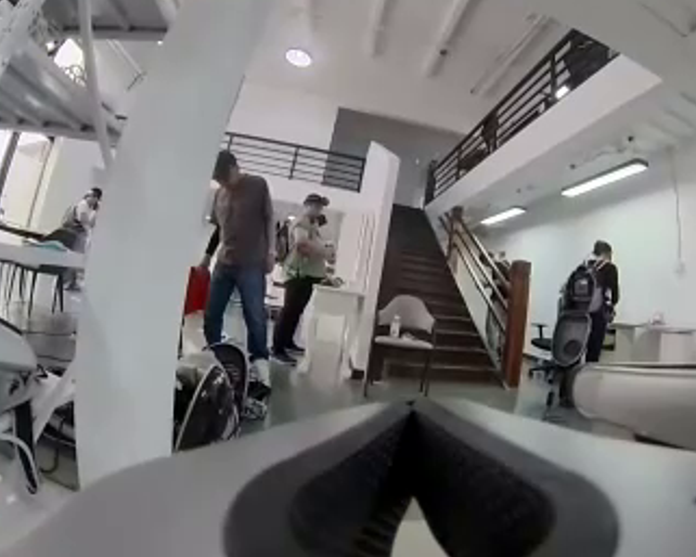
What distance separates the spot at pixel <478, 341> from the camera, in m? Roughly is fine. I'd estimate 3.18 m.
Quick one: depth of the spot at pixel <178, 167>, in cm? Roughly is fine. It's 83 cm away.
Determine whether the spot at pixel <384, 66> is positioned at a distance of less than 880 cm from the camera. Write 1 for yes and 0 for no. 1
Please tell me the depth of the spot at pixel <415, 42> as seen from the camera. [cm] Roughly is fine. Roughly 488 cm.
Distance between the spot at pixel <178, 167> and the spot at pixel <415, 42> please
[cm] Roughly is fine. My estimate is 588 cm.
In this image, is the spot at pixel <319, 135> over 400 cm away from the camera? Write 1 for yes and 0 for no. 1
